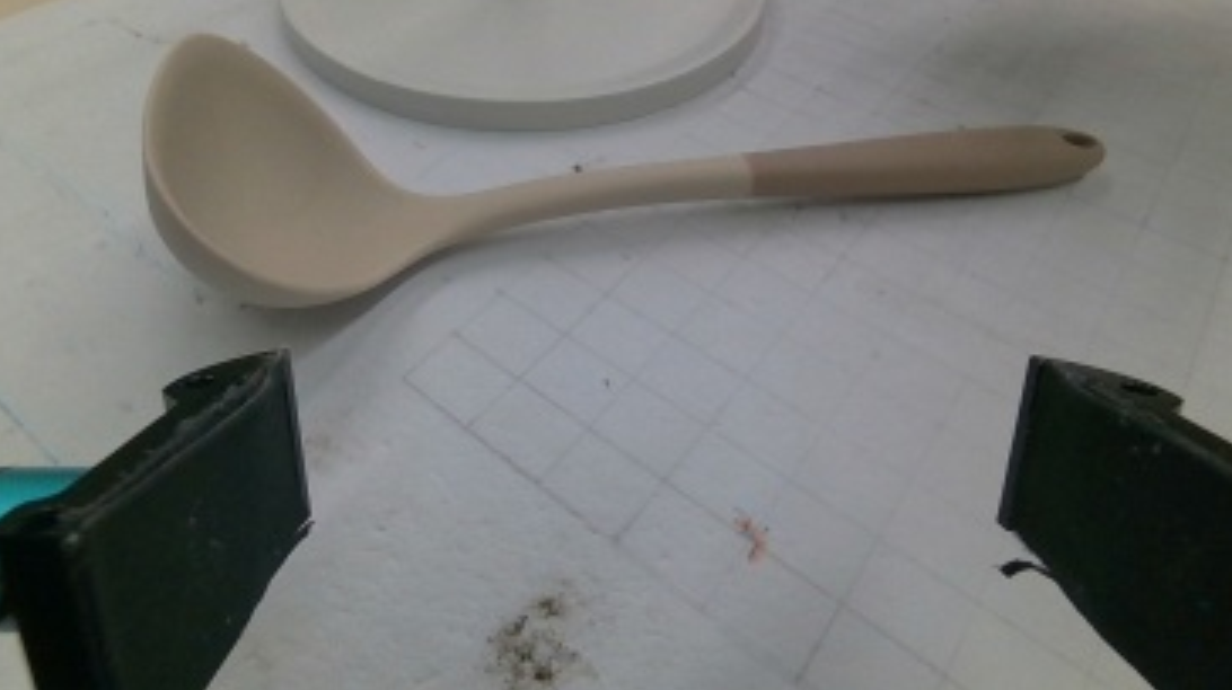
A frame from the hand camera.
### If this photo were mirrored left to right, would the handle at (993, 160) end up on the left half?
Yes.

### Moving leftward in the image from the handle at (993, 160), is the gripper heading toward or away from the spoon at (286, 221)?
Toward.

